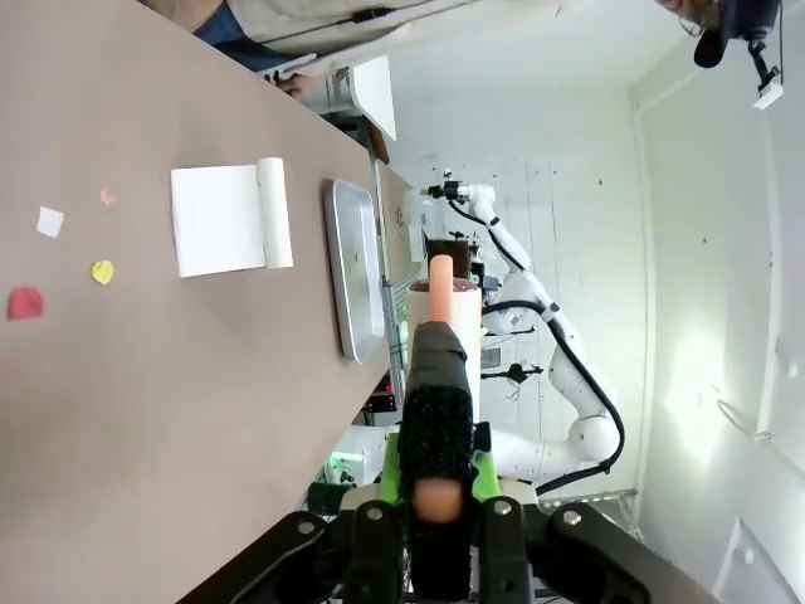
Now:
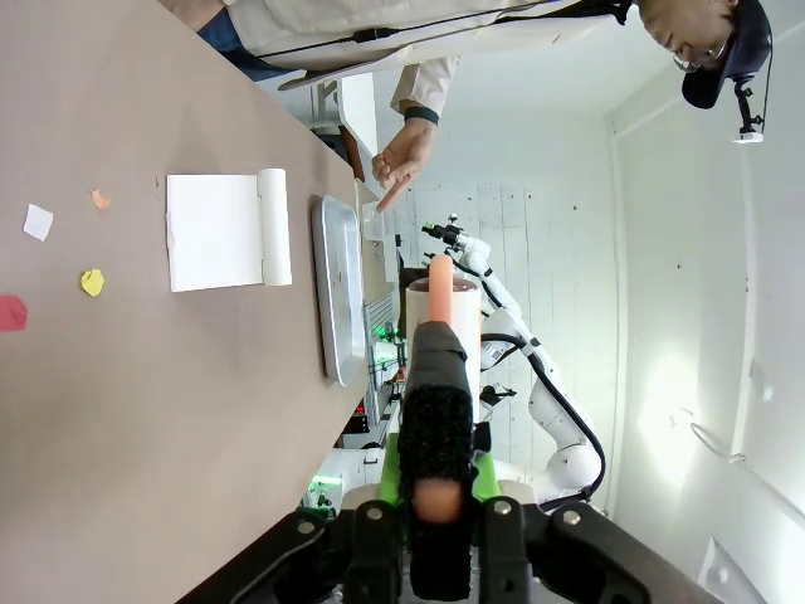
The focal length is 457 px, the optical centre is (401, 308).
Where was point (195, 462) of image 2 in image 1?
[206, 436]
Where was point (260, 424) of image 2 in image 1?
[273, 401]
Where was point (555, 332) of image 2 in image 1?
[584, 307]
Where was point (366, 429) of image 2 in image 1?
[394, 408]
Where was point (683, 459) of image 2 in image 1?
[710, 437]
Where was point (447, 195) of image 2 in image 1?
[472, 173]
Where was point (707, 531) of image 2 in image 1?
[733, 510]
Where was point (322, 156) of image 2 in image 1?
[333, 141]
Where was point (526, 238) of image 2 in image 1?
[552, 214]
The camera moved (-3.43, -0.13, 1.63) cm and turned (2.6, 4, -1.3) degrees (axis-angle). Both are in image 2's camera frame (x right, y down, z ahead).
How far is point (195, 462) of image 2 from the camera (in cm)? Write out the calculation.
In image 1: (206, 436)
Lens distortion: too large to triangulate
Depth by eye ≈ 37.1 cm
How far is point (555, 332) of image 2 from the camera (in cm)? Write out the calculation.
In image 1: (584, 307)
Lens distortion: too large to triangulate
Depth by eye ≈ 384.8 cm
